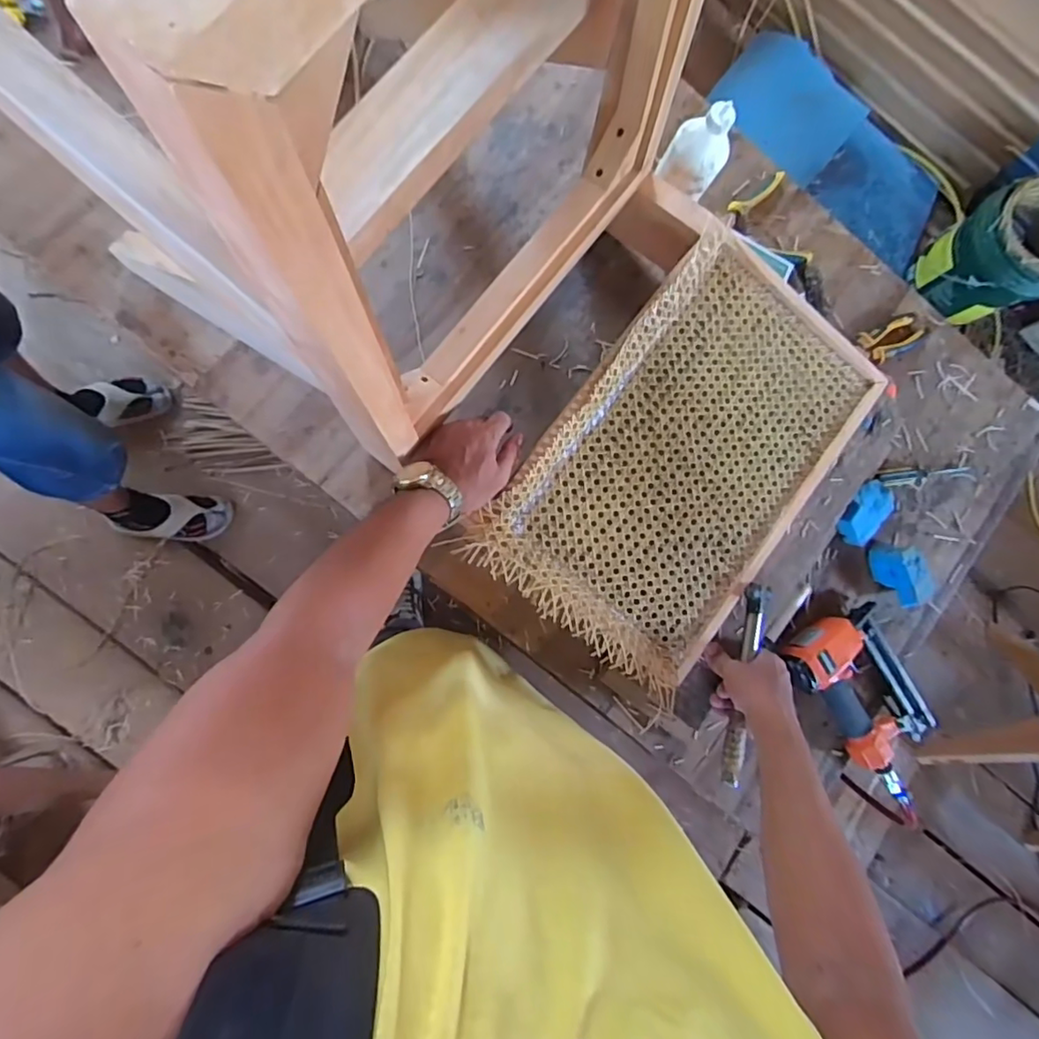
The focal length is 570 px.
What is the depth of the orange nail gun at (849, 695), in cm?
82.0
